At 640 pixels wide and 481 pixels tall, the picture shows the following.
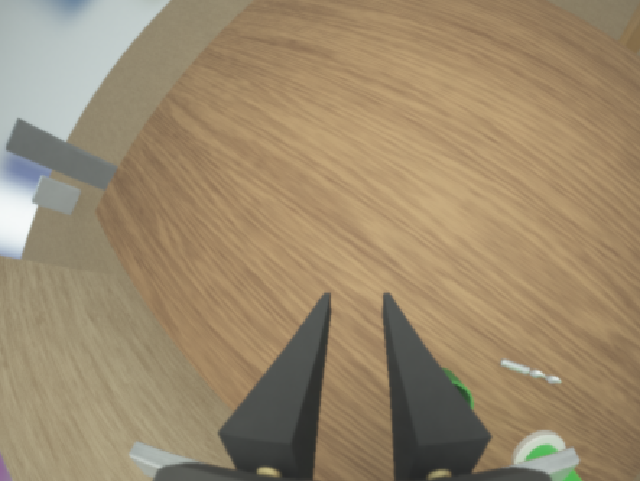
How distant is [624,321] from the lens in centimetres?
29.4

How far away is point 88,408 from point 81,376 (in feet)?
0.288

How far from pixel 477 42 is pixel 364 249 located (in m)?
0.476

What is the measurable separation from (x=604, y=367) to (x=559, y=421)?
11.2 centimetres

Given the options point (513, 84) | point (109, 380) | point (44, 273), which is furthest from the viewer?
point (44, 273)

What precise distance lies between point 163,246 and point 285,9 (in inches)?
26.37

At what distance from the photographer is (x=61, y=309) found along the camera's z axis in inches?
23.83

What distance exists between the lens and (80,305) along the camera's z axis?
2.236 ft

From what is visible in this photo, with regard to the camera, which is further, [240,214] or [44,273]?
[44,273]

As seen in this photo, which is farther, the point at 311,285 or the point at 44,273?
the point at 44,273

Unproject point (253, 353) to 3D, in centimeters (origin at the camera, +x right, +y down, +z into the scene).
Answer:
(-11.7, 19.3, 49.3)

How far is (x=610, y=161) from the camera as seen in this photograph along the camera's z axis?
340 millimetres

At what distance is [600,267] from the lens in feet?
1.076

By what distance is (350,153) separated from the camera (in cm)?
50.0

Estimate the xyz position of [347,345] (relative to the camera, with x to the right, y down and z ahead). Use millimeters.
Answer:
(40, 161, 444)

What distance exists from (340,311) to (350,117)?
335mm

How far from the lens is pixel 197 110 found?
657 millimetres

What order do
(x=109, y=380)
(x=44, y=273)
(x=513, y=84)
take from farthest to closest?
1. (x=44, y=273)
2. (x=109, y=380)
3. (x=513, y=84)

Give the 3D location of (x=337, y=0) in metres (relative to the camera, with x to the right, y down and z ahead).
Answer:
(0.028, -0.599, 0.595)

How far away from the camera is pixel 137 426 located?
0.504 meters

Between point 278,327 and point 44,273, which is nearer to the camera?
point 278,327

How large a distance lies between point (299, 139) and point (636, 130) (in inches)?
26.43

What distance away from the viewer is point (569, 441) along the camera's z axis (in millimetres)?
289
